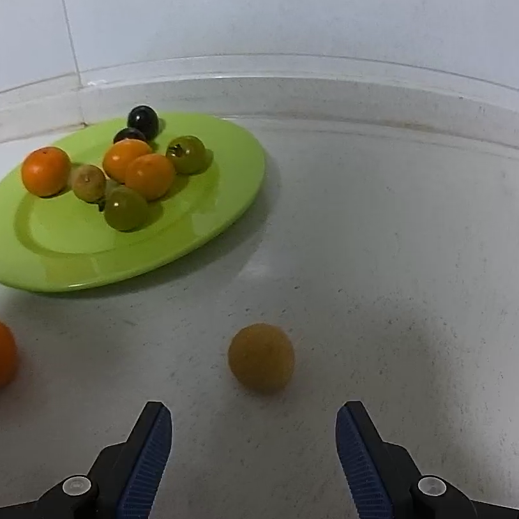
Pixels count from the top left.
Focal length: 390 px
Prompt: With depth measured from the camera, does `depth(the smooth orange citrus fruit at <150, 175>) > depth(the yellow-brown round fruit at <260, 356>)` hold?
A) no
B) yes
Response: B

Prompt: Would light from a torch held at the yellow-brown round fruit at <260, 356> have to travel left or right across the picture to reach the smooth orange citrus fruit at <150, 175>?
A) left
B) right
Response: A

Prompt: If this image were a map with north pointing down, which of the yellow-brown round fruit at <260, 356> or the smooth orange citrus fruit at <150, 175> would lie further north?
A) the smooth orange citrus fruit
B) the yellow-brown round fruit
Response: B

Prompt: Would pushing the smooth orange citrus fruit at <150, 175> toward the yellow-brown round fruit at <260, 356> send it rightward in this image?
A) no
B) yes
Response: B

Prompt: Which of the yellow-brown round fruit at <260, 356> or the smooth orange citrus fruit at <150, 175> would a ball rolled straight from the camera at constant speed take longer to hit, if aimed at each in turn?
A) the smooth orange citrus fruit
B) the yellow-brown round fruit
Response: A

Prompt: If air were blown at the green plate at <32, 244> from the photo's middle outward, which way would the green plate at <32, 244> be pushed, left or right?
A) right
B) left
Response: B

